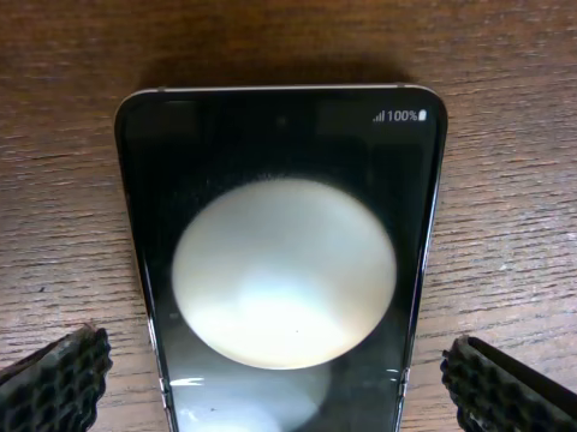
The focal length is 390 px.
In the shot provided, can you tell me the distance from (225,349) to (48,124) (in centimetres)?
6.8

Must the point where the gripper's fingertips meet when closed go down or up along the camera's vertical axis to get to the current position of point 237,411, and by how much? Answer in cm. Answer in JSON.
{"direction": "down", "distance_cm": 2.4}

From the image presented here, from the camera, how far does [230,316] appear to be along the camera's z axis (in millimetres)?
93

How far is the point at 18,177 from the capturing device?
0.093m

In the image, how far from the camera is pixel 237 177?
0.085 meters

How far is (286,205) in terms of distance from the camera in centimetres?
8.6

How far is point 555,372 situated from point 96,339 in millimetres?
141

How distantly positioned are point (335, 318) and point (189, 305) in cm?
3.5

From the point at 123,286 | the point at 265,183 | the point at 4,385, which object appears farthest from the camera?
the point at 123,286

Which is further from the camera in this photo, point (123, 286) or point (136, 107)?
point (123, 286)

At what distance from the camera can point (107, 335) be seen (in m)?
0.111

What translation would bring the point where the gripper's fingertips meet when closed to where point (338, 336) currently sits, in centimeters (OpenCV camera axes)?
(1.4, -0.4, 0.1)

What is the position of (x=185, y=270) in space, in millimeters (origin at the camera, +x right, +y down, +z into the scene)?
(-24, 13, 91)

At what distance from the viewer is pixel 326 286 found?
9.1 cm

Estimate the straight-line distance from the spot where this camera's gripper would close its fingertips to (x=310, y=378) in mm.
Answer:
21

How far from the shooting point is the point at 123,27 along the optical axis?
3.21 inches

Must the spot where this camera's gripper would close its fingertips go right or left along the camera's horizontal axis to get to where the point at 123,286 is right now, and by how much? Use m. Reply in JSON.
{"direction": "left", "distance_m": 0.043}

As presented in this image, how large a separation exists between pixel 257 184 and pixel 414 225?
0.039 meters

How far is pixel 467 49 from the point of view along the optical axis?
87 mm

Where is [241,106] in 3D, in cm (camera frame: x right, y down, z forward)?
(-1.0, -2.3, 8.1)

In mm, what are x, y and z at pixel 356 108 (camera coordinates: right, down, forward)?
(14, -23, 82)

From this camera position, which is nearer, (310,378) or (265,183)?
(265,183)

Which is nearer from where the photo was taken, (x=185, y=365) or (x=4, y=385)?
(x=4, y=385)

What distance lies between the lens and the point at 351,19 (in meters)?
0.083

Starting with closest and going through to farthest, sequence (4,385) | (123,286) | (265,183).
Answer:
(4,385), (265,183), (123,286)

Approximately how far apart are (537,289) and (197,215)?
98 millimetres

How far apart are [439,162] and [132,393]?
0.111 metres
